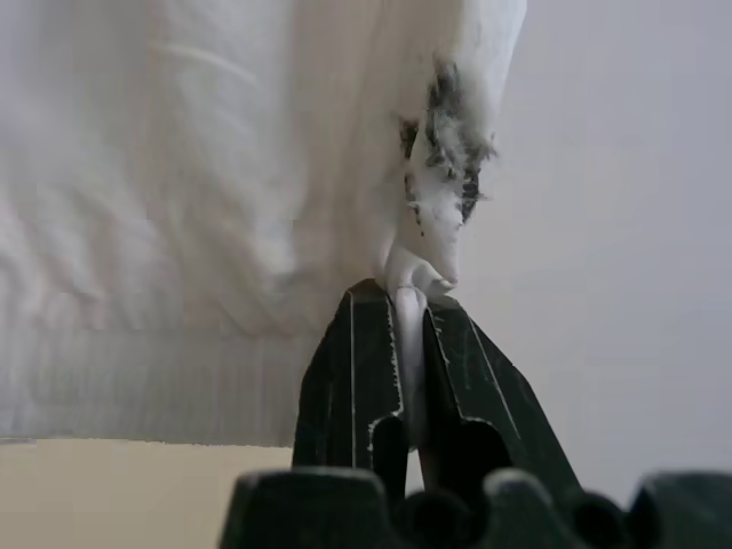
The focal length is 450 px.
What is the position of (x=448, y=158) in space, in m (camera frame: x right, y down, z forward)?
(0.014, -0.018, 0.072)

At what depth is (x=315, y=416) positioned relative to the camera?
2.49 inches

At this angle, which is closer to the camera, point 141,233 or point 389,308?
point 389,308

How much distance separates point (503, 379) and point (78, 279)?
10.6cm

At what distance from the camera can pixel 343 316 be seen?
0.252 feet

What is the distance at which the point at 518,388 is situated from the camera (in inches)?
2.61

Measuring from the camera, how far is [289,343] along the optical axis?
0.351ft

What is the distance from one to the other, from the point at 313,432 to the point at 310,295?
0.045 meters

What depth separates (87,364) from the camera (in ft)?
0.374

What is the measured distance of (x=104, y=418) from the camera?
110mm

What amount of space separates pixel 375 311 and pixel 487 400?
2.3 centimetres

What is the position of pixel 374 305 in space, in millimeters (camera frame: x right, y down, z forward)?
(2, 6, 77)

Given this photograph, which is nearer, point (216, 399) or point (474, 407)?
point (474, 407)

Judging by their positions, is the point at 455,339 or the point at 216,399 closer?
the point at 455,339

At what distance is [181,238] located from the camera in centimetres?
10.9

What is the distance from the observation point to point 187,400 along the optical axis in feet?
0.357

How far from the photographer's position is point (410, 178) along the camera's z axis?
76 mm

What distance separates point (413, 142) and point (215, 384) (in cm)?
7.3

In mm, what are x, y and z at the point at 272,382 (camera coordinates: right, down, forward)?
(-21, 26, 106)

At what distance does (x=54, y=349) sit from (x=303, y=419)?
88 mm

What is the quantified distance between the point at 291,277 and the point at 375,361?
42mm
